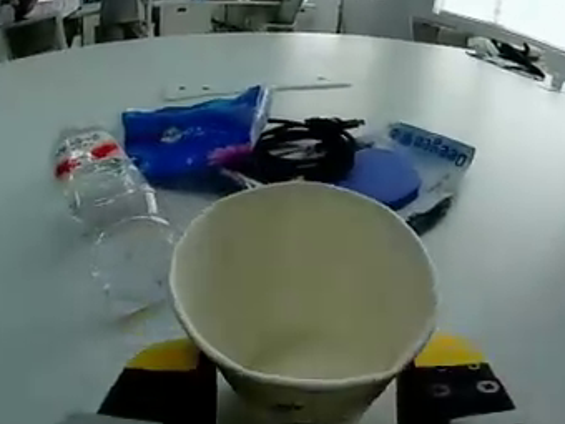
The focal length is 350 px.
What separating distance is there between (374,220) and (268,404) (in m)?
0.065

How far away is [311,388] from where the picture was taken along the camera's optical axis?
6.9 cm

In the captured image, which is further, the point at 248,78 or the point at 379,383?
the point at 248,78

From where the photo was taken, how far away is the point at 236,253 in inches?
4.47

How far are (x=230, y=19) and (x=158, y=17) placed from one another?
0.823 m

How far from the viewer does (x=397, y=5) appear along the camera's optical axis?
9.023 feet

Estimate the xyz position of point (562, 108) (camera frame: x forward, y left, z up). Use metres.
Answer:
(0.674, -0.732, 0.256)

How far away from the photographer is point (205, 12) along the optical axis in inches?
111.50

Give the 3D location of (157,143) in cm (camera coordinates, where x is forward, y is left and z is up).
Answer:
(27.5, 10.5, 5.5)

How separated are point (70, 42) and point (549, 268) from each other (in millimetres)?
2736

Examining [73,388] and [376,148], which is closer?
[73,388]

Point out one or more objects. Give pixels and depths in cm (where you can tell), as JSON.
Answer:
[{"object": "clear plastic bottle", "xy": [105, 213]}, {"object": "cream paper cup", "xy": [306, 303], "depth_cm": 12.8}, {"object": "white round table", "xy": [562, 236], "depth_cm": 23.5}, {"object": "blue packet", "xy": [195, 132], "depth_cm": 27.2}]

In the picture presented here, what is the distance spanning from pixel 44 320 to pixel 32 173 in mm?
177

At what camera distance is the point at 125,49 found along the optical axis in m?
0.736

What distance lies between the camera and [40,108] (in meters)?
0.396

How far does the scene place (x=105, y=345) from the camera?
148mm

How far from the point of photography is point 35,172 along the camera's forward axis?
26.5 cm

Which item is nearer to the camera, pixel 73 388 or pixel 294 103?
pixel 73 388
